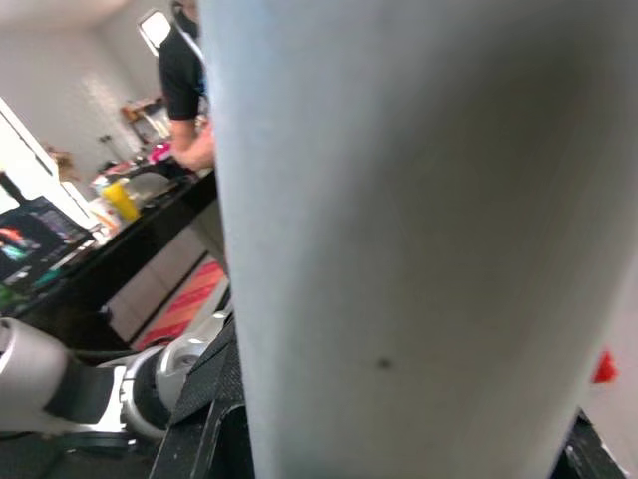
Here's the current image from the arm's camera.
In terms of depth, which comes first from the camera: point <225, 402> or point <498, 85>? Reply in plain English.
Answer:
The closer one is point <498, 85>.
Could you estimate how far point <25, 397> is from the camera? A rough figure will do. Reply in plain English.
Answer:
Maybe 26 centimetres.
Determine whether point <102, 388> is located at a distance greater than 64 centimetres from the camera. (yes/no)
Answer:
No
